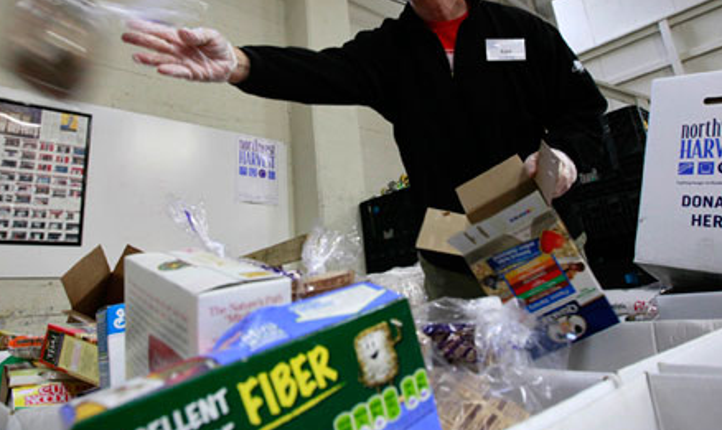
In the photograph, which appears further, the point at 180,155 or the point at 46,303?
the point at 180,155

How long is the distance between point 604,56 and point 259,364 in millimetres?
4749

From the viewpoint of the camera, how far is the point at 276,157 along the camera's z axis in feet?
10.7

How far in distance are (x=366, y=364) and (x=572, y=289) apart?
0.52 meters

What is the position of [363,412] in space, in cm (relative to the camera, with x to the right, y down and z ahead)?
(0, 14, 32)

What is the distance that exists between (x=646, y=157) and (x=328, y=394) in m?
1.10

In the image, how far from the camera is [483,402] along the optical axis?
0.47 metres

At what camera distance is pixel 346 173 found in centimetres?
327

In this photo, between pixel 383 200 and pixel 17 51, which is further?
pixel 383 200

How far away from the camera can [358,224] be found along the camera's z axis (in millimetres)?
3223

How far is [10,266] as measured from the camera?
207 centimetres

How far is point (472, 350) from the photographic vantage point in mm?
556

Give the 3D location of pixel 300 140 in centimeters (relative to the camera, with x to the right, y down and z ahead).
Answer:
(-47, -58, 328)

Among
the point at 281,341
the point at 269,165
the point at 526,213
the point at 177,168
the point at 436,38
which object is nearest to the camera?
the point at 281,341

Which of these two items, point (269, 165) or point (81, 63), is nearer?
point (81, 63)

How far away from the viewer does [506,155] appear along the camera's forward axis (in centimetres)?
120

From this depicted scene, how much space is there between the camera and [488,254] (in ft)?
2.44

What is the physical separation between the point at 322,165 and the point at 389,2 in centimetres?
237

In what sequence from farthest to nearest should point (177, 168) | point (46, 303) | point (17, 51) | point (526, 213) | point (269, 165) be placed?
point (269, 165), point (177, 168), point (46, 303), point (17, 51), point (526, 213)

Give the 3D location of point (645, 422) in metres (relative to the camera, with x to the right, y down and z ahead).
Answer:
(0.29, 0.21, 0.47)

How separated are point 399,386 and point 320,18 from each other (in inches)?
139

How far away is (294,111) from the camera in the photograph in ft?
11.1

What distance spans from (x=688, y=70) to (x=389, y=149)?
2507 millimetres
